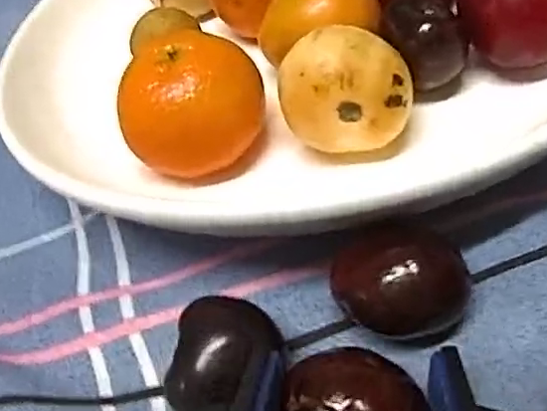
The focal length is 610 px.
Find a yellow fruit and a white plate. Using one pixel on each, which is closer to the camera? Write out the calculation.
Yellow fruit: at (343, 80), depth ≈ 16.0 cm
White plate: at (62, 67), depth ≈ 22.8 cm
Depths: 16.0 < 22.8
Closer to the camera: yellow fruit
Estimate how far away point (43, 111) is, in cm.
20.2
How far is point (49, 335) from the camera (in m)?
0.160
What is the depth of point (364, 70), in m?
0.161
